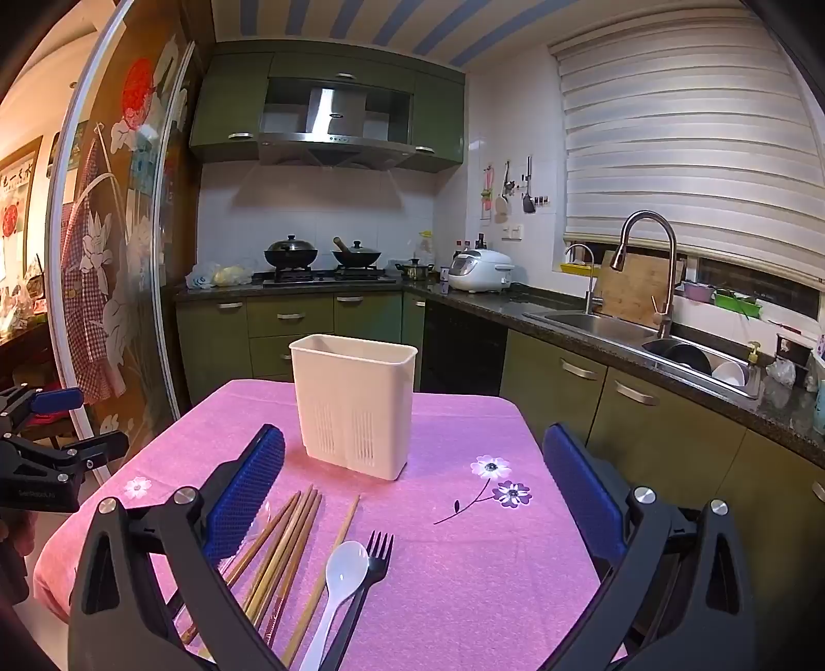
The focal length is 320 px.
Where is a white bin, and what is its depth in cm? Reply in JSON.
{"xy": [353, 387], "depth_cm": 33.6}
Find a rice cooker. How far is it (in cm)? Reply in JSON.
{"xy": [477, 269], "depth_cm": 146.8}
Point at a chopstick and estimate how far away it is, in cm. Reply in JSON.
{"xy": [282, 595], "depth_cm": 19.0}
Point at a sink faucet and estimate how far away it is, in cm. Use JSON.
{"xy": [617, 264], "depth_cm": 86.5}
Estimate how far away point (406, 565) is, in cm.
24.3
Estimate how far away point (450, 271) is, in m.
1.585
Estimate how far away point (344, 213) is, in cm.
207.1
